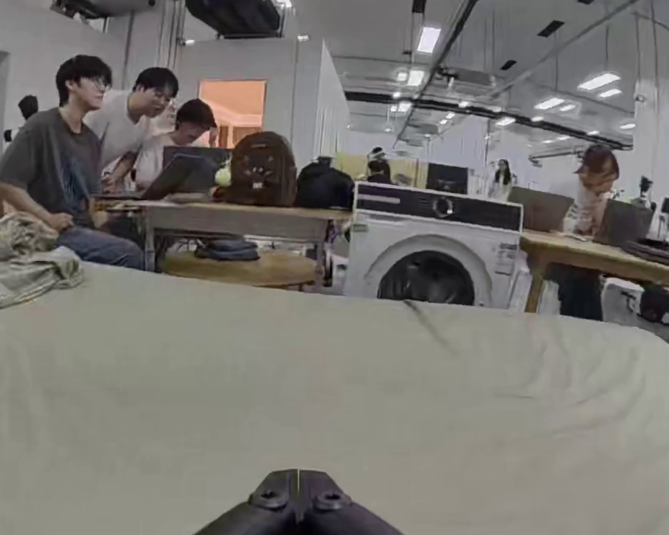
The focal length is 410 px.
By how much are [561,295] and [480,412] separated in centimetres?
181.0

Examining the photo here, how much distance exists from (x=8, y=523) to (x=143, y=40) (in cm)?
657.5

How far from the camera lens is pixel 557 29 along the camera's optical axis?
22.300 ft

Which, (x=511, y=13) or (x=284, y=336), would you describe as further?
(x=511, y=13)

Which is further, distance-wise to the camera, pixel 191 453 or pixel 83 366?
pixel 83 366

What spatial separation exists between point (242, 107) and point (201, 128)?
4237mm

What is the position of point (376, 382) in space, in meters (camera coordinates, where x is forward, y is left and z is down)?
(0.527, -0.058, 0.154)

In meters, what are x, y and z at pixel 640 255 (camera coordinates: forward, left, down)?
(1.295, -1.191, -0.068)

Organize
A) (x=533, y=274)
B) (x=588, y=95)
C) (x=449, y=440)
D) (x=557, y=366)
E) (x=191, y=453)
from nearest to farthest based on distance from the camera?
1. (x=191, y=453)
2. (x=449, y=440)
3. (x=557, y=366)
4. (x=533, y=274)
5. (x=588, y=95)

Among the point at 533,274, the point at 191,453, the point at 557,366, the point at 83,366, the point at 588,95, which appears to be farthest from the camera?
the point at 588,95

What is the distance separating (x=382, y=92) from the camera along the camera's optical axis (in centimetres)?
774.3

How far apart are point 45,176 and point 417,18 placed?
771.9cm

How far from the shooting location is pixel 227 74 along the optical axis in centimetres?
573.3

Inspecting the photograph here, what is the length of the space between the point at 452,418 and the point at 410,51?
8.361 metres

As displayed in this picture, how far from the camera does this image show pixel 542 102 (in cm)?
743.6

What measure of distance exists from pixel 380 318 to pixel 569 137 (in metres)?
8.355

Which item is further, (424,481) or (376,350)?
(376,350)

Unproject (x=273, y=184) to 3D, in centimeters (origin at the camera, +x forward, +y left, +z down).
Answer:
(134.2, 20.4, -28.4)

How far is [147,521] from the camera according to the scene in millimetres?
247

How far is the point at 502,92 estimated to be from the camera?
7550 mm

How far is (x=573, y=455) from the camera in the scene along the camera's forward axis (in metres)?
0.380

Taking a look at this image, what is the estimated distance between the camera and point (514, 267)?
51.41 inches

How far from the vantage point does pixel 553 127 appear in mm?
7175
